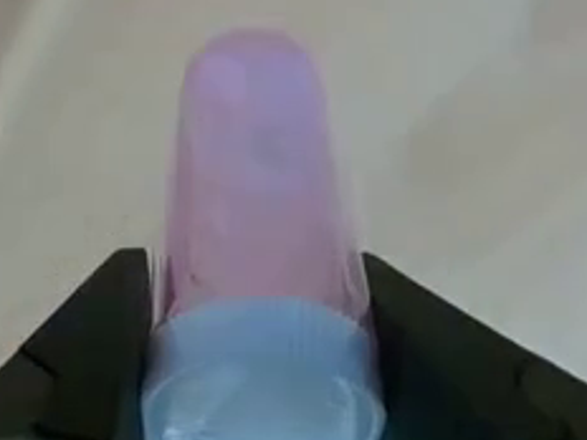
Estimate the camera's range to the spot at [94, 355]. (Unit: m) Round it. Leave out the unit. 0.07
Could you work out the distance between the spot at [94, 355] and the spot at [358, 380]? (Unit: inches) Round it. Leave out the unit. 1
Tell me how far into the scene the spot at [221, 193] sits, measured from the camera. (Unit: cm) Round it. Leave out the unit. 10
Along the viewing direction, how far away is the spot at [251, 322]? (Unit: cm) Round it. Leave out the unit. 8
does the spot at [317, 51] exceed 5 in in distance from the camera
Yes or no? Yes.
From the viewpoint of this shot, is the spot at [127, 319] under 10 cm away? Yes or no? Yes.
